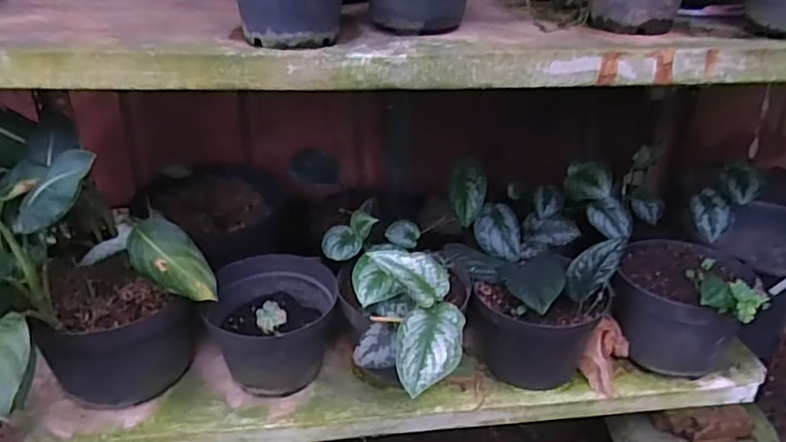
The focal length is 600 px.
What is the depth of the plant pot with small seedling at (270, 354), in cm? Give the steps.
Edges: (270, 254), (270, 396)
Actual size ≈ 18.5 cm
Apparent size = 396 − 254 = 142 px
Depth = focal length × actual size / apparent size = 600 × 18.5 / 142 = 78.2 cm
